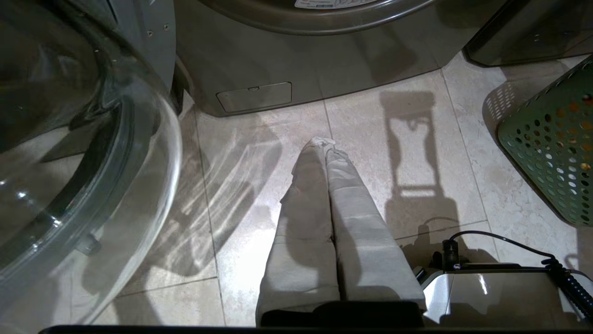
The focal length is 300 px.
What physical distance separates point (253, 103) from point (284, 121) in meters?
0.102

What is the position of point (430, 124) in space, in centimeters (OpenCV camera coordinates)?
(35.0, -11.2, 78.6)

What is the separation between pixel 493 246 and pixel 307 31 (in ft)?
2.162

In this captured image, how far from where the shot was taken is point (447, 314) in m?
0.463

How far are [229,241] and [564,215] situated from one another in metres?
0.805

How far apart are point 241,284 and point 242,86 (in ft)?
1.468

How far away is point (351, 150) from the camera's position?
2.530 ft

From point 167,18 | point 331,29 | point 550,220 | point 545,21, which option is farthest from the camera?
point 550,220

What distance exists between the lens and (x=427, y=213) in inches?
29.13

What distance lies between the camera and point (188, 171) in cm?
75.3

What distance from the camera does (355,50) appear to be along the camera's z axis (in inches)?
23.26

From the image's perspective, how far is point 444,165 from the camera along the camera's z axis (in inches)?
30.06

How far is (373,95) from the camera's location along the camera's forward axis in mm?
800

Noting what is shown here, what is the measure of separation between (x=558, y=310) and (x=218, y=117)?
2.513 ft

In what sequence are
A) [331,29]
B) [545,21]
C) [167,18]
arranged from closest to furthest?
[167,18]
[331,29]
[545,21]

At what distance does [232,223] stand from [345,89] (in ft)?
1.416

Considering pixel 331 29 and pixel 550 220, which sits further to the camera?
pixel 550 220

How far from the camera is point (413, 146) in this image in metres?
0.773

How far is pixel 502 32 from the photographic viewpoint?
688 millimetres

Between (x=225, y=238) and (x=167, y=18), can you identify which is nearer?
(x=167, y=18)

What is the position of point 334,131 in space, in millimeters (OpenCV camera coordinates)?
(99, -92, 779)

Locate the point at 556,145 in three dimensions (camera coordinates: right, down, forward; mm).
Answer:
(532, -44, 612)

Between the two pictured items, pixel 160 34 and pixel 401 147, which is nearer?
pixel 160 34
